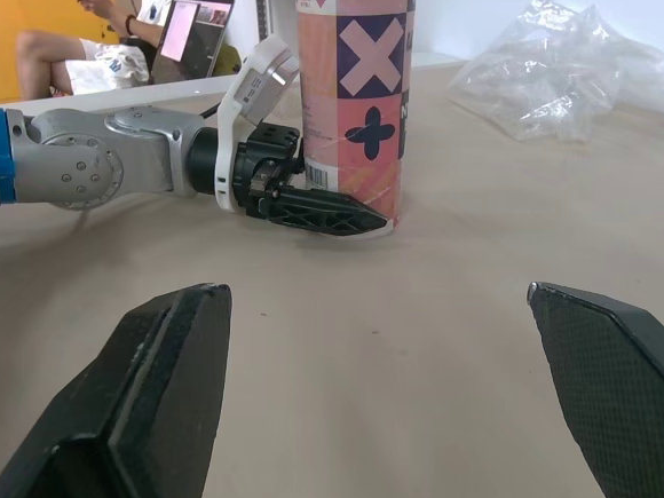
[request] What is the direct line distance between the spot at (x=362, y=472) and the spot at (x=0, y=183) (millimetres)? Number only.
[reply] 257
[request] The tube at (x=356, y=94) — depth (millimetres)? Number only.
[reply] 251
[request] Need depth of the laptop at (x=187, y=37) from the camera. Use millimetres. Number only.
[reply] 1232
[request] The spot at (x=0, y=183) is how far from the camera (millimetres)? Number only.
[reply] 264
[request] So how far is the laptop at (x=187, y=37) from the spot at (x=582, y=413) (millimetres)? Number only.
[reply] 1372
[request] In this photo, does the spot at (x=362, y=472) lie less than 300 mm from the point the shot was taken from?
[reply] Yes.
